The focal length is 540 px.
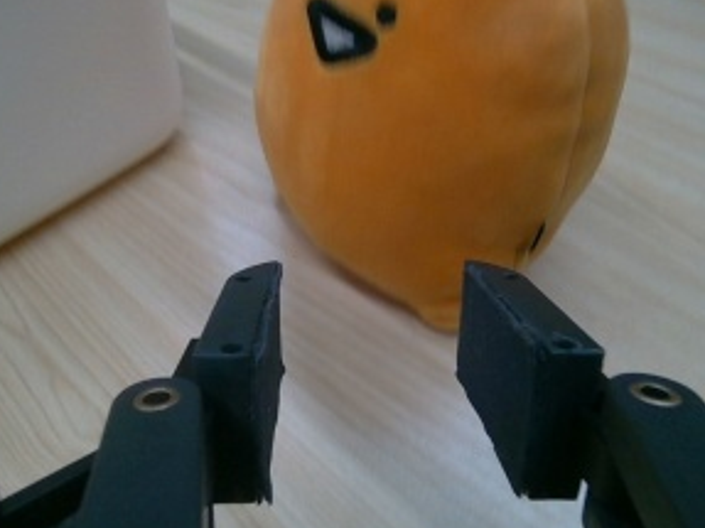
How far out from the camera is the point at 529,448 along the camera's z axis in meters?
0.076

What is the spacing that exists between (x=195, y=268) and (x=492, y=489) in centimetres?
13.8

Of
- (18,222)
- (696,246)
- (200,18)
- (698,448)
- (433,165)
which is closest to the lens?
(698,448)

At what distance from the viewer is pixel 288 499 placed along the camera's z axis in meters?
0.164

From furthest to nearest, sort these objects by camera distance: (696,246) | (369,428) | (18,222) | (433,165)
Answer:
(696,246), (18,222), (369,428), (433,165)

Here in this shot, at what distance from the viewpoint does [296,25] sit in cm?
16.0

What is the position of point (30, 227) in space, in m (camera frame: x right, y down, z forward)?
(-0.142, -0.016, 0.228)

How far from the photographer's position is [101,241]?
0.738 ft

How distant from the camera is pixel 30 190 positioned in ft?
0.669

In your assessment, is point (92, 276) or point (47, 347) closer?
point (47, 347)

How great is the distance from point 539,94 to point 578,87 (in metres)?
0.010

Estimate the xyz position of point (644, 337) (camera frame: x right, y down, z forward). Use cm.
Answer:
(11.1, 2.8, 20.9)

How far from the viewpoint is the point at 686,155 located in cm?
28.0

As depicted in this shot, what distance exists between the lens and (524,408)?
0.076 metres

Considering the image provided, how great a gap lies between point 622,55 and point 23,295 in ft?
0.736

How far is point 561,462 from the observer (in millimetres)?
77

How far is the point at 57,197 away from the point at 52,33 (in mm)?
68

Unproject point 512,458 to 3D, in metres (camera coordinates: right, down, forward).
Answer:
(0.024, 0.029, 0.080)

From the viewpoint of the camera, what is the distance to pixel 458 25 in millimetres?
137

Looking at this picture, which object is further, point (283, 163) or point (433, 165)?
point (283, 163)

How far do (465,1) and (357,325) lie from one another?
0.117 m

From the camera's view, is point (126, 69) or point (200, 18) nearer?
point (126, 69)

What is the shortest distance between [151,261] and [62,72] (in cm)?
7.8
